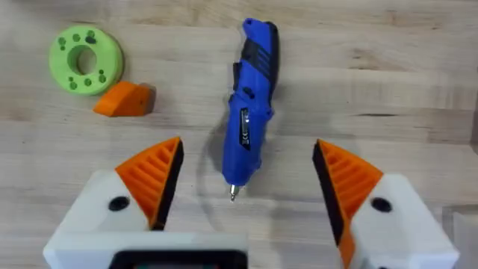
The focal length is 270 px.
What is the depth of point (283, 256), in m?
0.38
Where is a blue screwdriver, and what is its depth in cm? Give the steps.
Pixel: (250, 112)
Endpoints: (228, 107), (272, 113)
Apparent size = √((272 − 228)² + (113 − 107)²) = 44 px
Real size ≈ 5.4 cm
Distance = focal length × real size ÷ apparent size = 270 × 5.4 ÷ 44 = 33.1 cm
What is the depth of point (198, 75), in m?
0.36
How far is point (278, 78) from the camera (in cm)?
36.0
